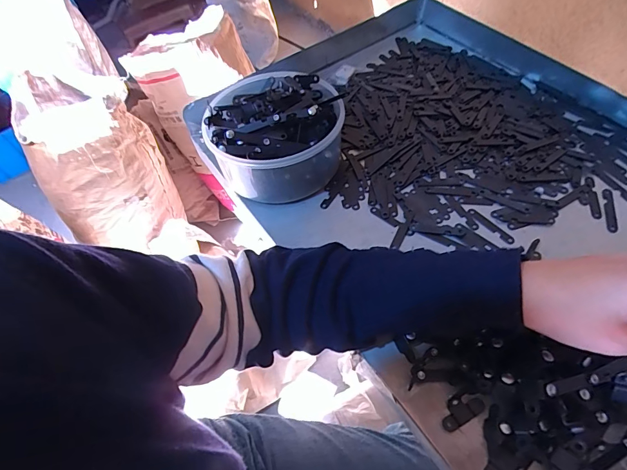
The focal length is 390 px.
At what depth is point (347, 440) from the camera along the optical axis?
54.5 centimetres

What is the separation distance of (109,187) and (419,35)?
0.84 meters

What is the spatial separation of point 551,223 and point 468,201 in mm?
79

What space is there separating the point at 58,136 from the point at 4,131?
3.050ft

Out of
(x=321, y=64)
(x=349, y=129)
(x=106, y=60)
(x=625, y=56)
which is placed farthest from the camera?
(x=106, y=60)

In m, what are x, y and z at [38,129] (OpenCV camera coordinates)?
(-0.720, -0.277, 1.008)

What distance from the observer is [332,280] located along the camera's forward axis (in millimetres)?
299

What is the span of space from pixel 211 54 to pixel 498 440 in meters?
1.13

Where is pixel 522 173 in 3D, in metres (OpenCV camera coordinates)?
(0.221, -0.065, 0.407)

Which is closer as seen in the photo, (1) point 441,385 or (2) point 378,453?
(1) point 441,385

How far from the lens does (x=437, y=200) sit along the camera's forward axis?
0.40 metres

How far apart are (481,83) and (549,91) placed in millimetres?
83

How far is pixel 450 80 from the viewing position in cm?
51.5

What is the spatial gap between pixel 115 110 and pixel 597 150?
0.98 metres

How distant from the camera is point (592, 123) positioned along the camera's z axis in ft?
1.46

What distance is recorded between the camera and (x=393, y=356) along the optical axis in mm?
316

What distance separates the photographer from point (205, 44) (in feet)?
3.53

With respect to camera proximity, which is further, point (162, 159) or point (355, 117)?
point (162, 159)

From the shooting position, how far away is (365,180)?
0.43m

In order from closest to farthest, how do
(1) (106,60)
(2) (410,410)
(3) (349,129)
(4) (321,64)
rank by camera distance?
1. (2) (410,410)
2. (3) (349,129)
3. (4) (321,64)
4. (1) (106,60)

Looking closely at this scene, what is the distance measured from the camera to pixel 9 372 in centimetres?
15.6

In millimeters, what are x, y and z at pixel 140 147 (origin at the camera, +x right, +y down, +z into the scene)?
(-480, -244, 1071)
